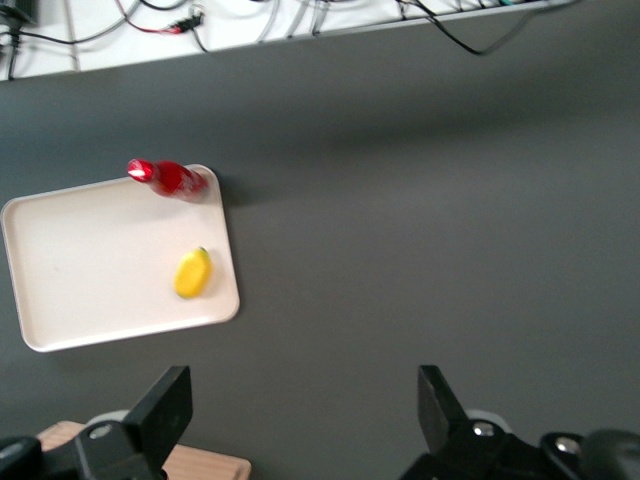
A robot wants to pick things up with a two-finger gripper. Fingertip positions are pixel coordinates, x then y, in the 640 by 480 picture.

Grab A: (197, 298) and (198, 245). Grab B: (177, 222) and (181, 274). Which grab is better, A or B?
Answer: A

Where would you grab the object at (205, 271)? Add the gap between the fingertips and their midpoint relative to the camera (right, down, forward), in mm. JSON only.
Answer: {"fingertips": [[174, 268], [220, 279]], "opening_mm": 80, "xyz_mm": [-214, 56, 647]}

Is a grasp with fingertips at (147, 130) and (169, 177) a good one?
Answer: No

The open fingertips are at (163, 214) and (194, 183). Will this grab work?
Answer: No

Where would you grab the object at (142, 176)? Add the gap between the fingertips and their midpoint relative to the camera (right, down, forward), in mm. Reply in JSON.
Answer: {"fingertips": [[150, 148], [170, 198]], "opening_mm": 72, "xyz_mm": [-217, -89, 508]}

